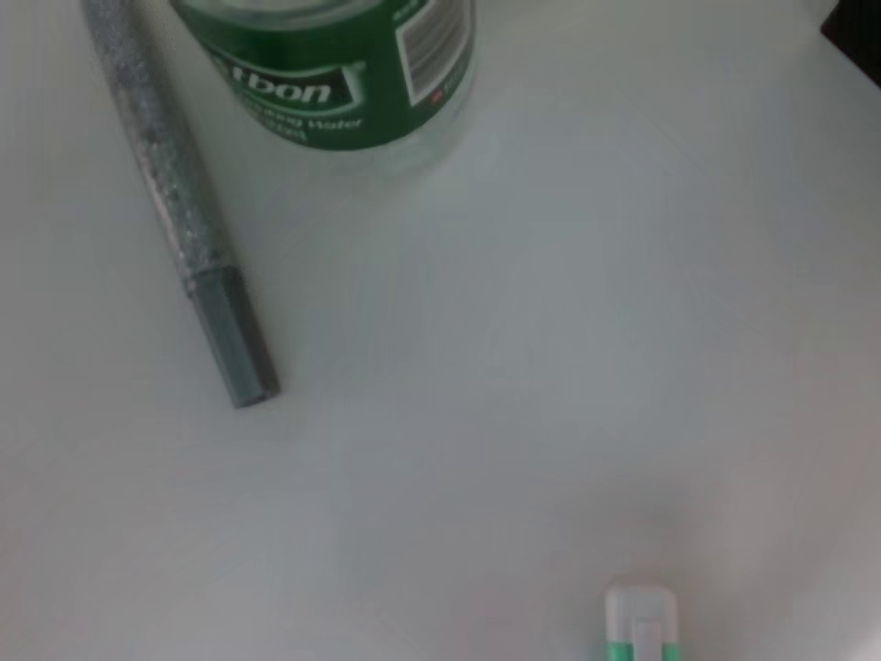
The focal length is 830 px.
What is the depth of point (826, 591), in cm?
19.1
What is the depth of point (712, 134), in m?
0.206
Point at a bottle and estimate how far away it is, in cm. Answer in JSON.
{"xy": [362, 79], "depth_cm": 15.0}
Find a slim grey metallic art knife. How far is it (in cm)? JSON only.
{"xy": [160, 138], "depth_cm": 20.2}
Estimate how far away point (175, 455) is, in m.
0.201
